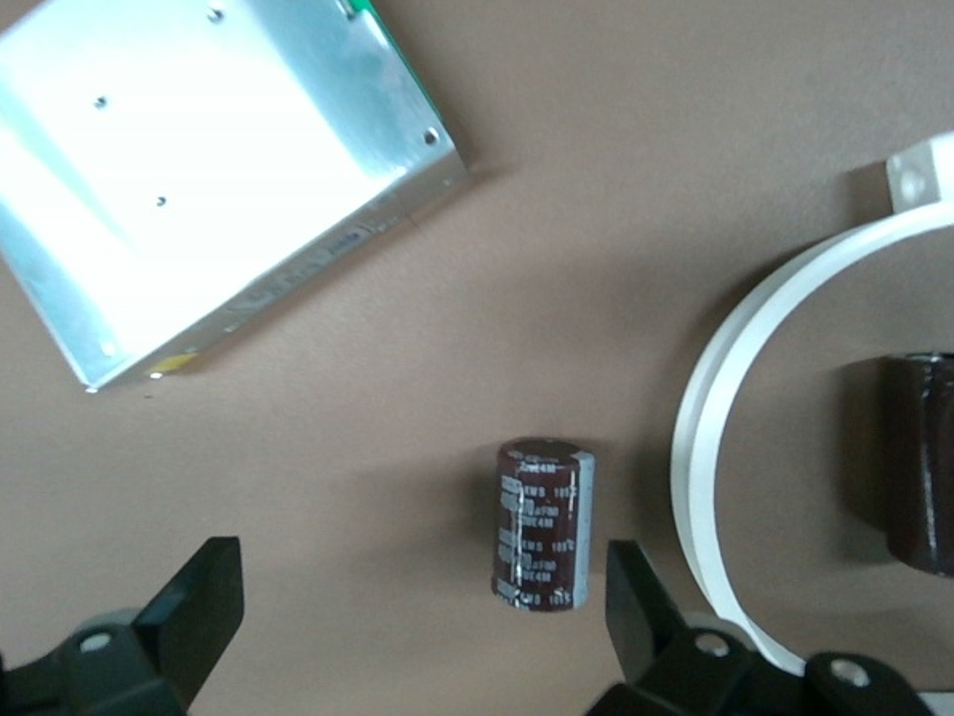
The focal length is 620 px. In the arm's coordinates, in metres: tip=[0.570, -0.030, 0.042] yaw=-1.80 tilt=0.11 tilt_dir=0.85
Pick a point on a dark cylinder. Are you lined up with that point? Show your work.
Dark cylinder: at (922, 383)
Where the gripper would land: (447, 514)
Gap right in the picture ≈ 0.140 m
Gap up in the picture ≈ 0.047 m
Picture right, in the arm's axes = (cos(yaw), sin(yaw)) = (cos(-1.80), sin(-1.80)) = (-0.227, -0.974)
Picture up, in the arm's axes = (-sin(yaw), cos(yaw)) = (0.974, -0.227)
Move = gap right * picture right + gap up * picture up = 0.140 * (-0.227, -0.974) + 0.047 * (0.974, -0.227) = (0.014, -0.147) m
New position = tip + move = (0.570, -0.030) + (0.014, -0.147) = (0.584, -0.177) m
Length of the move = sqrt(0.014^2 + (-0.147)^2) = 0.148 m
Lined up (within 0.02 m)? 0.148 >= 0.02, so no
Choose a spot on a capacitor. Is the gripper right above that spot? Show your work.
Capacitor: at (545, 474)
Where the gripper would land: (447, 514)
Gap right in the picture ≈ 0.033 m
Gap up in the picture ≈ 0.022 m
Picture right, in the arm's axes = (cos(yaw), sin(yaw)) = (cos(-1.80), sin(-1.80)) = (-0.227, -0.974)
Picture up, in the arm's axes = (-sin(yaw), cos(yaw)) = (0.974, -0.227)
Move = gap right * picture right + gap up * picture up = 0.033 * (-0.227, -0.974) + 0.022 * (0.974, -0.227) = (0.014, -0.037) m
New position = tip + move = (0.570, -0.030) + (0.014, -0.037) = (0.584, -0.067) m
Length of the move = sqrt(0.014^2 + (-0.037)^2) = 0.040 m
Lined up (within 0.02 m)? 0.040 >= 0.02, so no
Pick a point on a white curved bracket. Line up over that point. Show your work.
White curved bracket: at (929, 186)
Where the gripper would land: (447, 514)
Gap right in the picture ≈ 0.141 m
Gap up in the picture ≈ 0.102 m
Picture right, in the arm's axes = (cos(yaw), sin(yaw)) = (cos(-1.80), sin(-1.80)) = (-0.227, -0.974)
Picture up, in the arm's axes = (-sin(yaw), cos(yaw)) = (0.974, -0.227)
Move = gap right * picture right + gap up * picture up = 0.141 * (-0.227, -0.974) + 0.102 * (0.974, -0.227) = (0.067, -0.160) m
New position = tip + move = (0.570, -0.030) + (0.067, -0.160) = (0.637, -0.190) m
Length of the move = sqrt(0.067^2 + (-0.160)^2) = 0.173 m
Lined up before the move (within 0.02 m)? 0.173 >= 0.02, so no
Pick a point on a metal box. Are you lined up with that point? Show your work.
Metal box: at (207, 119)
Where the gripper would land: (447, 514)
Gap right in the picture ≈ -0.060 m
Gap up in the picture ≈ 0.125 m
Picture right, in the arm's axes = (cos(yaw), sin(yaw)) = (cos(-1.80), sin(-1.80)) = (-0.227, -0.974)
Picture up, in the arm's axes = (-sin(yaw), cos(yaw)) = (0.974, -0.227)
Move = gap right * picture right + gap up * picture up = -0.060 * (-0.227, -0.974) + 0.125 * (0.974, -0.227) = (0.135, 0.030) m
New position = tip + move = (0.570, -0.030) + (0.135, 0.030) = (0.705, 0.000) m
Length of the move = sqrt(0.135^2 + 0.030^2) = 0.138 m
Lined up (within 0.02 m)? 0.138 >= 0.02, so no
